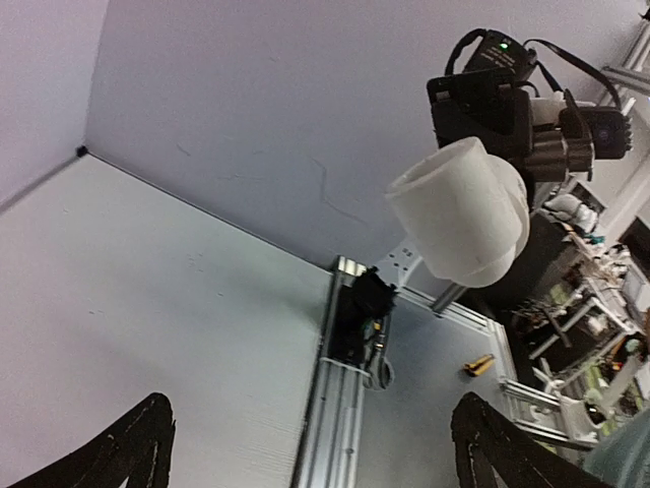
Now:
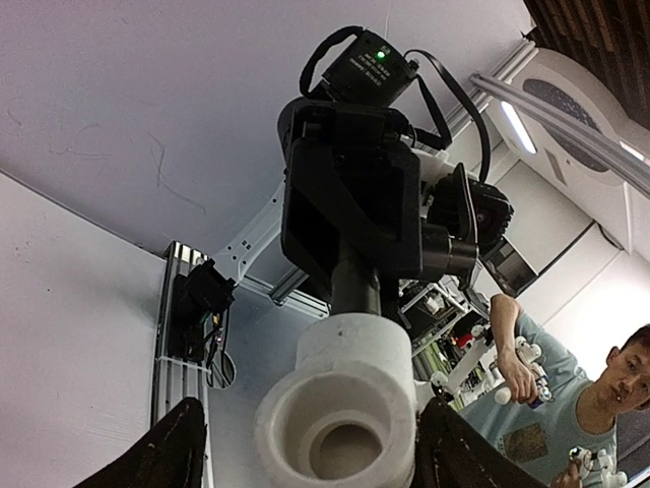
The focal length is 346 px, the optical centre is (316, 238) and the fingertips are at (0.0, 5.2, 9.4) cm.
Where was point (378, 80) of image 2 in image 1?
[506, 67]
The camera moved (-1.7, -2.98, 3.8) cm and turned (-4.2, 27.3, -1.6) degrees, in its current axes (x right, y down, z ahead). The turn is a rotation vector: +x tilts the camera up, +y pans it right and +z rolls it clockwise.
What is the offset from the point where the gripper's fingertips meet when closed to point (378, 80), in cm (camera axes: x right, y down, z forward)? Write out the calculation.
Same point in image 1: (506, 67)
Lens distortion: too large to triangulate
Estimated depth ≈ 23.3 cm
Right of the camera ≈ 4.5 cm
Down from the camera ≈ -11.5 cm
From the fingertips = (right, down, depth) - fingertips = (4.5, -11.5, 23.3) - (0.0, 5.2, 9.4) = (4.5, -16.7, 13.9) cm
Between the fingers? no
